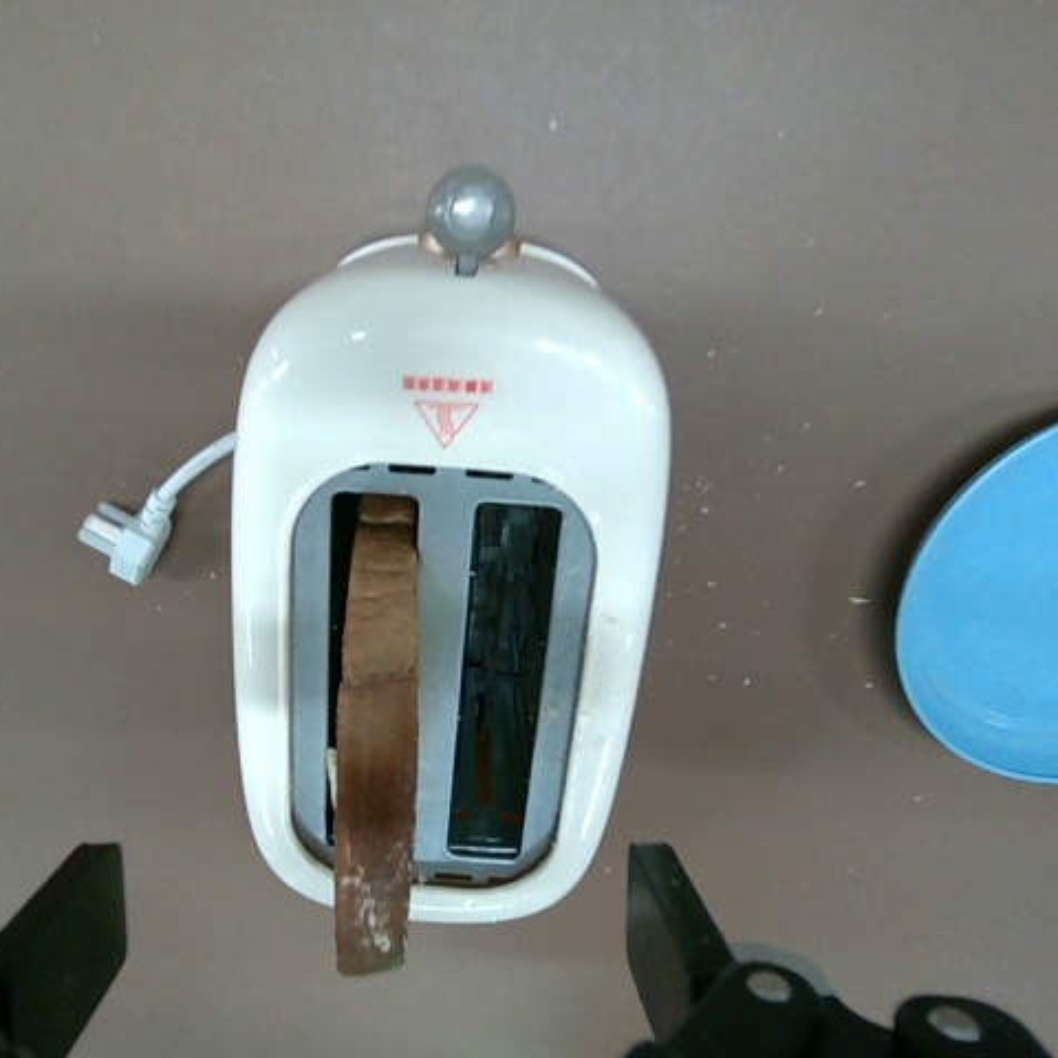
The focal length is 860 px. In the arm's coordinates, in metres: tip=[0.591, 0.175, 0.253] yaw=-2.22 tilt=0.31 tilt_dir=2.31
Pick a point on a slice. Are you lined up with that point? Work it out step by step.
Slice: pixel (375, 728)
Going straight down, the gripper lands at: (395, 755)
Error right in the image ≈ -0.005 m
Error up in the image ≈ 0.005 m
Image right, in the arm's axes = (cos(yaw), sin(yaw)) = (cos(-2.22), sin(-2.22)) = (-0.605, -0.797)
Image up, in the arm's axes = (-sin(yaw), cos(yaw)) = (0.797, -0.605)
Move = error right × image right + error up × image up = -0.005 × (-0.605, -0.797) + 0.005 × (0.797, -0.605) = (0.007, 0.001) m
New position = tip + move = (0.591, 0.175) + (0.007, 0.001) = (0.598, 0.176) m
Length of the move = √(0.007² + 0.001²) = 0.007 m
Lined up (within 0.02 m)? 0.007 < 0.02, so yes
